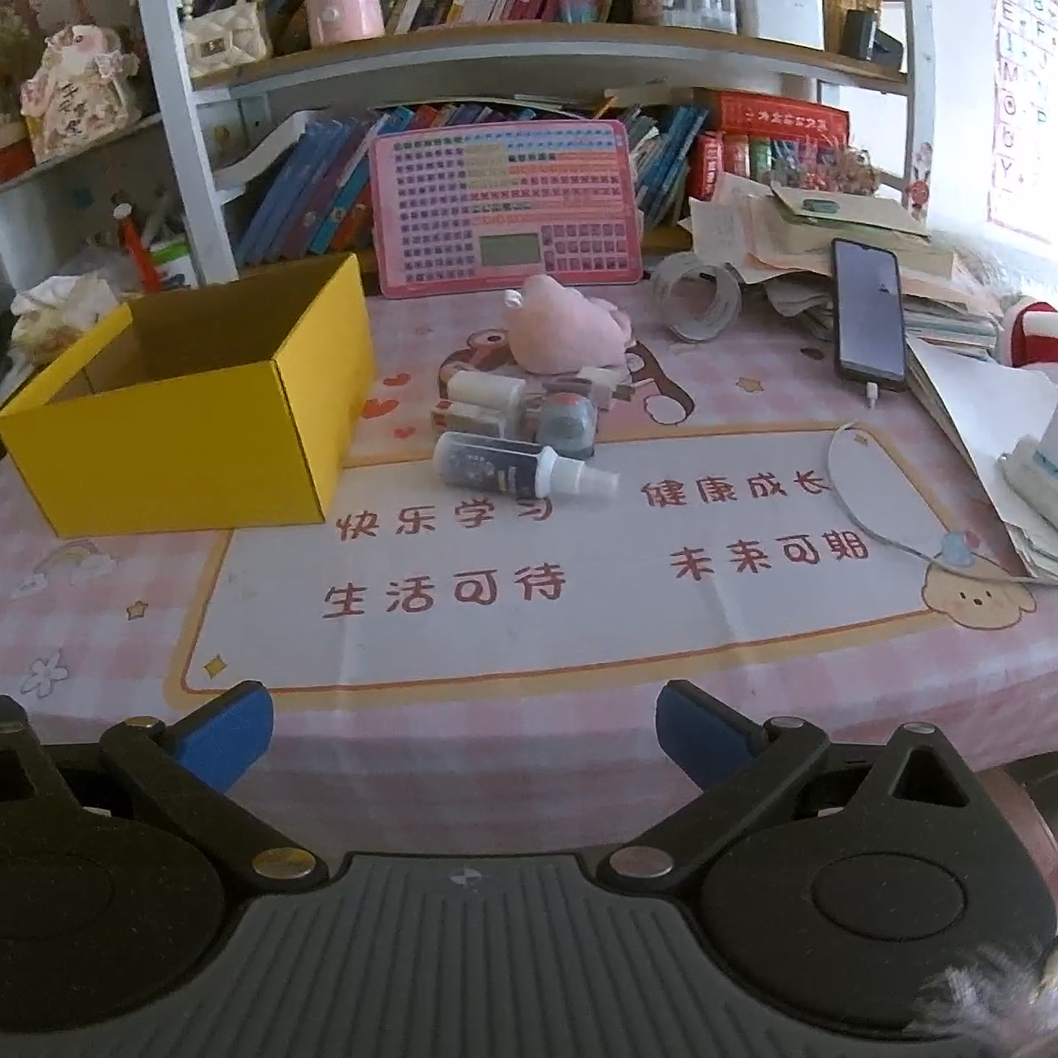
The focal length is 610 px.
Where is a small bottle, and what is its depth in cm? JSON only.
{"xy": [492, 465], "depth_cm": 37.5}
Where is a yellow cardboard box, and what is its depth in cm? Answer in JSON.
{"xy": [212, 405], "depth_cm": 32.9}
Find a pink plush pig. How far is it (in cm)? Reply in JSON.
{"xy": [561, 328], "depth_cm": 46.2}
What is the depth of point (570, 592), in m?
0.326
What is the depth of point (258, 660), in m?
0.313
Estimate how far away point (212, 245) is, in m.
0.667
